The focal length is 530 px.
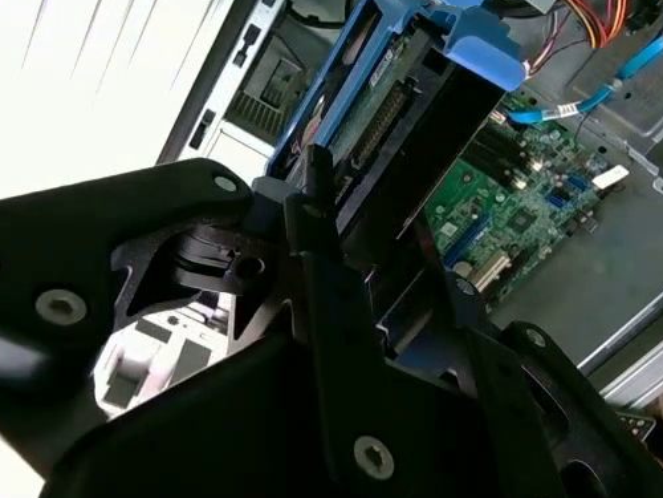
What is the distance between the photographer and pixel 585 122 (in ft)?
1.355

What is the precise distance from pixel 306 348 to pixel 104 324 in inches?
1.15

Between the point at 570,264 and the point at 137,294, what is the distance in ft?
1.527

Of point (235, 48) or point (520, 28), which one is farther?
point (520, 28)

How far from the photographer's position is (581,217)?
0.486 m

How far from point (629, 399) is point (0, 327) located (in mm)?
738

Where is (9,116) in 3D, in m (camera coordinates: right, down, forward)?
(-0.293, -0.121, 0.469)

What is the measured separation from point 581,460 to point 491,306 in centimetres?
46.3

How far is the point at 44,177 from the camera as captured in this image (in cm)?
50.1

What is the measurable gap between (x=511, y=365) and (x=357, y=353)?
0.111ft

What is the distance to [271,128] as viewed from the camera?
0.335 meters

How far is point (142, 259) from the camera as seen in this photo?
9.1 cm

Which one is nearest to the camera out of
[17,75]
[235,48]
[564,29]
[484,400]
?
[484,400]

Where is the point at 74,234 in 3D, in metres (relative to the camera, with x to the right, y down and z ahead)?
(-0.039, -0.002, 0.079)

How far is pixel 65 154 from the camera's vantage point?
1.602ft

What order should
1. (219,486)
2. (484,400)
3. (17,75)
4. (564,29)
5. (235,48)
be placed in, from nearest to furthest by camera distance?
(219,486) < (484,400) < (235,48) < (564,29) < (17,75)

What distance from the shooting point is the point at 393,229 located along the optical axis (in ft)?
0.455

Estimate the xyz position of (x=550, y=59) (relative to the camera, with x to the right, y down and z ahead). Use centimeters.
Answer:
(18.1, -15.6, 42.7)

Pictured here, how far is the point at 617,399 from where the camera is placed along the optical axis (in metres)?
0.652

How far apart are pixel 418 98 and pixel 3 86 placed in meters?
0.463

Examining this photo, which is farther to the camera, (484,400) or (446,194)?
(446,194)

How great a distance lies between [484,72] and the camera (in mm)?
120

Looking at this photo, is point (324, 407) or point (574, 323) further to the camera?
point (574, 323)
